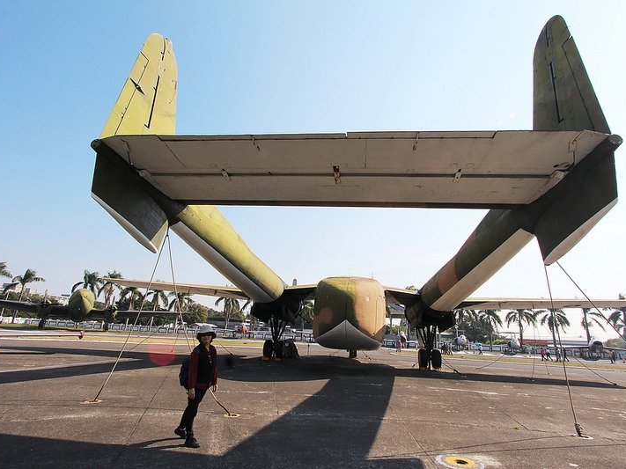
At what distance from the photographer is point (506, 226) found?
25.0 feet

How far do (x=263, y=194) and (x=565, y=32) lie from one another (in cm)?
660

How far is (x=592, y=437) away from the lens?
5027mm

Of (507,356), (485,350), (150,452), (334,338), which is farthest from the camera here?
(485,350)

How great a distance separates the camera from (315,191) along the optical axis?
6785 millimetres

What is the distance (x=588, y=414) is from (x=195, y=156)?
944 cm

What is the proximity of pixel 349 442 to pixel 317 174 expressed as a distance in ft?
14.1

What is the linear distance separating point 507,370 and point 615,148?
1714 cm

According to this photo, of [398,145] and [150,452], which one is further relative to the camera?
[398,145]

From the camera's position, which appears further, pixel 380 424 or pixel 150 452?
pixel 380 424

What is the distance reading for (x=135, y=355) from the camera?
1442cm

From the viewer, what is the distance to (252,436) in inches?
177

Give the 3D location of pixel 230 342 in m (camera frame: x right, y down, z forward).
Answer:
(-7.07, 9.32, 28.88)

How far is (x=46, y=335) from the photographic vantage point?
78.4 ft

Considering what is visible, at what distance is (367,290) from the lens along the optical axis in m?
11.2

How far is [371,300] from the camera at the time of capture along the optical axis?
36.1 feet

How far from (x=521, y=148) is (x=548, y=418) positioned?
204 inches

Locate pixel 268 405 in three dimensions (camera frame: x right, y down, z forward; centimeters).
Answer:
(-83, 321, 628)

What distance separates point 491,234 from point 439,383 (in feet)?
16.7

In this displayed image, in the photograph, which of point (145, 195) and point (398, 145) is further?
point (145, 195)

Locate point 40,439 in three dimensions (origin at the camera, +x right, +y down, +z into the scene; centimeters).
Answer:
(-324, 245, 411)

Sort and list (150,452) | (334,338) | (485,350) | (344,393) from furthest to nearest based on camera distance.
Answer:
(485,350) > (334,338) > (344,393) > (150,452)

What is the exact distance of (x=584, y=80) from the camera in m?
5.45
